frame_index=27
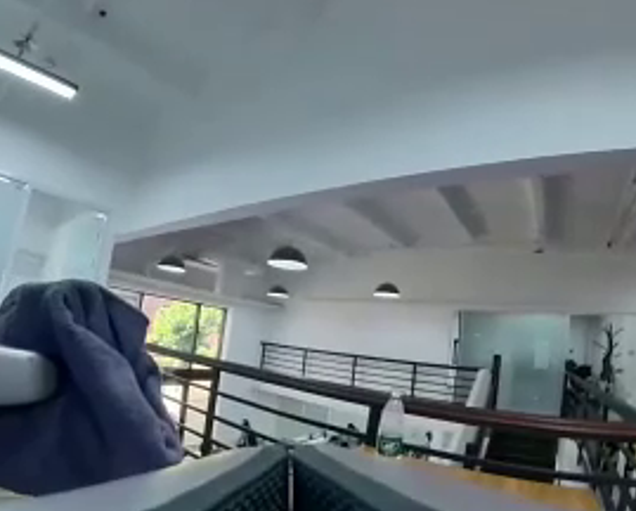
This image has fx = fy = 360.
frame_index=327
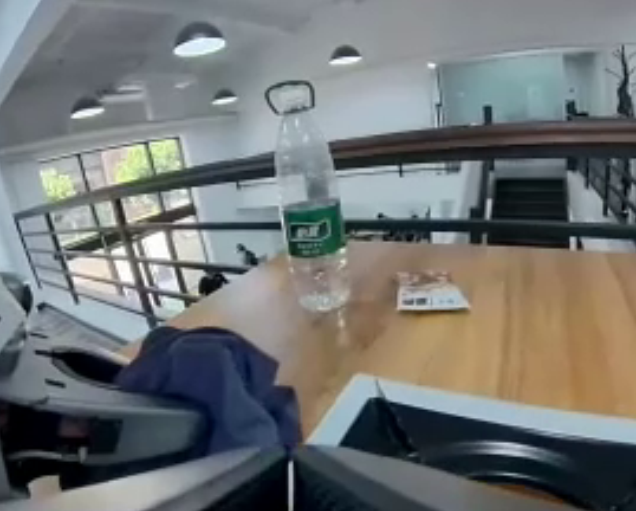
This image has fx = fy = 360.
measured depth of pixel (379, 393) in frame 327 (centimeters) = 24
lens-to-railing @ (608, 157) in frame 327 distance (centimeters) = 61
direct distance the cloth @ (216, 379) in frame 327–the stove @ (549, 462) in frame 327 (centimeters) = 19
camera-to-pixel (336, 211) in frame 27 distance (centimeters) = 554
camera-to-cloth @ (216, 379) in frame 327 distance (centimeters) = 18
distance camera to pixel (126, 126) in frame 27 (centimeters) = 359
